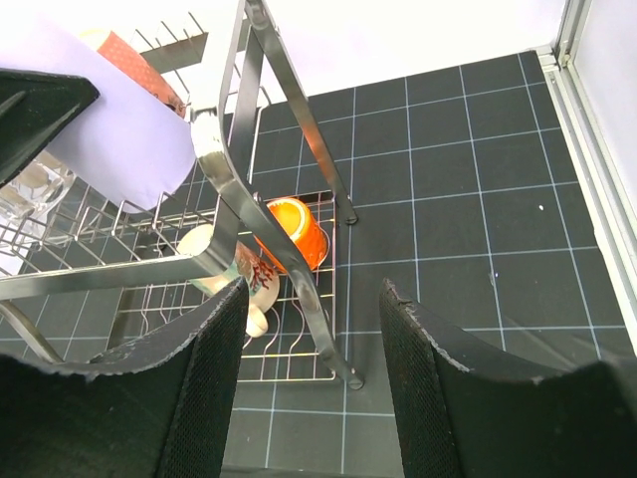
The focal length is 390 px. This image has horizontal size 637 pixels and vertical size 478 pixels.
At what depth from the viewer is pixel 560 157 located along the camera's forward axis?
60.0 cm

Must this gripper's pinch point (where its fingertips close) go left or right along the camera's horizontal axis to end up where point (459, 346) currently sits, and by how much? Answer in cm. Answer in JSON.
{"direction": "right", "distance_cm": 3.3}

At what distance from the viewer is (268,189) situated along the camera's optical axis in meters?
0.747

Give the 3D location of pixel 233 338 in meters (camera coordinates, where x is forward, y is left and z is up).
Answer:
(0.123, 0.027, -0.031)

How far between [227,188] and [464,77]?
2.149ft

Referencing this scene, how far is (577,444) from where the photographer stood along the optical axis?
0.141 ft

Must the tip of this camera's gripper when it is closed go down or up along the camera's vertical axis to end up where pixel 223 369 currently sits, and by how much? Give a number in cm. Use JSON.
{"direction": "down", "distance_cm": 2.0}

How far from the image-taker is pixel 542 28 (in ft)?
2.324

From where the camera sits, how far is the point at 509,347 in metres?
0.497

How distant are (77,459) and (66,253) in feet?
3.077

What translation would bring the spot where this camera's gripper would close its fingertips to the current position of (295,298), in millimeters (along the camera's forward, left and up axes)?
(460, 36, -75)

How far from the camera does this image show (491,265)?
553 millimetres

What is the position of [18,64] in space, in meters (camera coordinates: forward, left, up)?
(0.212, 0.166, 0.096)

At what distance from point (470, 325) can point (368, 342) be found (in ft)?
0.459

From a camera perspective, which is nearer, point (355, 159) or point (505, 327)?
point (505, 327)

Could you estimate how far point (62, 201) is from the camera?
0.310 meters

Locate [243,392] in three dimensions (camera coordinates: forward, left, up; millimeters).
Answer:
(573, 113, -227)

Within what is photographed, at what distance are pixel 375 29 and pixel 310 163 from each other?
0.280 m

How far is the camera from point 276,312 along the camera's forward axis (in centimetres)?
61.4

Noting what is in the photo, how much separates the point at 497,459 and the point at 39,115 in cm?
25.9

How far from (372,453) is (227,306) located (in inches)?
18.05

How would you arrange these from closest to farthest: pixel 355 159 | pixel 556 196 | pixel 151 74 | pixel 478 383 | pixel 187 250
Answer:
1. pixel 478 383
2. pixel 151 74
3. pixel 187 250
4. pixel 556 196
5. pixel 355 159

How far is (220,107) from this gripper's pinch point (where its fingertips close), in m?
0.140

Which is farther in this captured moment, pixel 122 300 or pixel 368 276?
pixel 122 300

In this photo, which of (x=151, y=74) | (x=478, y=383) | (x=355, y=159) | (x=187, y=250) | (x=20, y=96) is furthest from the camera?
(x=355, y=159)

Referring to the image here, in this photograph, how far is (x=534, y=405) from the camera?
4.7cm

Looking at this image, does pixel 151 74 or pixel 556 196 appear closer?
pixel 151 74
